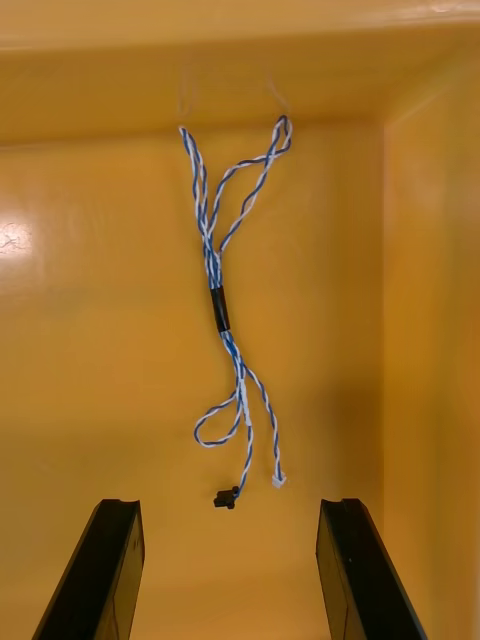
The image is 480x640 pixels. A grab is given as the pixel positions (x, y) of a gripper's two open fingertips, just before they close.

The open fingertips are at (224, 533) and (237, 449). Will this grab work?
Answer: Yes

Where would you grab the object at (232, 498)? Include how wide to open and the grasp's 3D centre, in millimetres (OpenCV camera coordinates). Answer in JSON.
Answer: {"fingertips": [[205, 457], [244, 534]], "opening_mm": 47, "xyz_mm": [-3, 87, 193]}

